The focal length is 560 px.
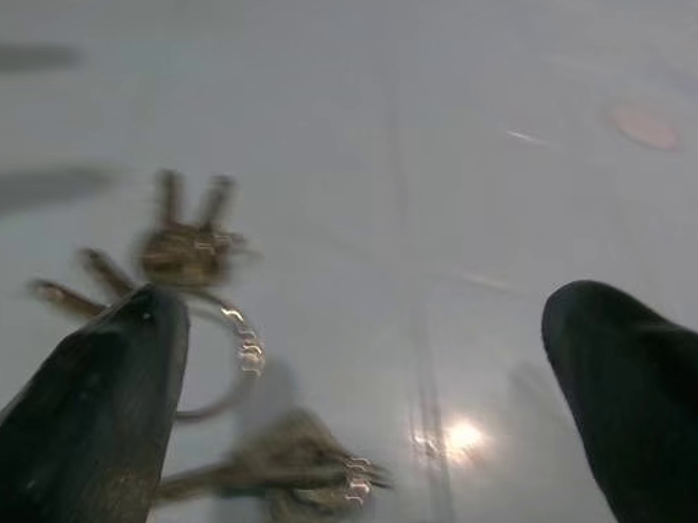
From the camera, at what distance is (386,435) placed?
0.502 feet

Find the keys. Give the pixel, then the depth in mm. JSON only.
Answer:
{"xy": [252, 357], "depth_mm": 157}

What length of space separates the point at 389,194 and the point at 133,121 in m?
0.10

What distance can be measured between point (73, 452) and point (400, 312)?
0.435ft

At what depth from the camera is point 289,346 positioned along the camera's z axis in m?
0.16

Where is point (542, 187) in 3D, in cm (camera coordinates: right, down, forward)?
(8.6, -3.3, 25.1)

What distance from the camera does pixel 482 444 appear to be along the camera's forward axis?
16.0 centimetres

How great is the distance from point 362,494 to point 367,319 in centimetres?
5.6

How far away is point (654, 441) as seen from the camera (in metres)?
0.07

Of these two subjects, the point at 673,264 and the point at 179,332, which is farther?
the point at 673,264

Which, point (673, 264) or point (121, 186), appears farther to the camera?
point (673, 264)

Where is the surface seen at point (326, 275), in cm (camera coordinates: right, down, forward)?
(-0.7, 0.5, 18.5)

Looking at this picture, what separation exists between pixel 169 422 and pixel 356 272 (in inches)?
4.17

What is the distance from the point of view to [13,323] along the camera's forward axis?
145 millimetres

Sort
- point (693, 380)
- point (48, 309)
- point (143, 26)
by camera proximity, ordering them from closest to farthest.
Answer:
point (693, 380)
point (48, 309)
point (143, 26)

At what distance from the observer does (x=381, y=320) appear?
0.18 m

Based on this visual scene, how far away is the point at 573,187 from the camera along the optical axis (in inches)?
10.16

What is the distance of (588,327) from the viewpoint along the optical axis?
91mm
